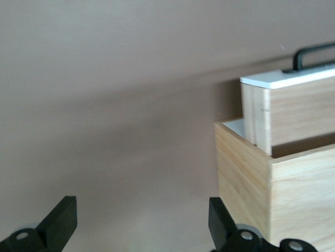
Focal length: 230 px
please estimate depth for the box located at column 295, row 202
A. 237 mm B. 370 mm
B. 370 mm

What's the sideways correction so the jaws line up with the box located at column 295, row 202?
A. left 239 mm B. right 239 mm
B. right 239 mm

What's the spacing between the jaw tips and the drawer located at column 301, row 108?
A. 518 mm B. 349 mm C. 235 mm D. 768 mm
B. 349 mm

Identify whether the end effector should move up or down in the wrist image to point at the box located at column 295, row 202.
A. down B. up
A. down

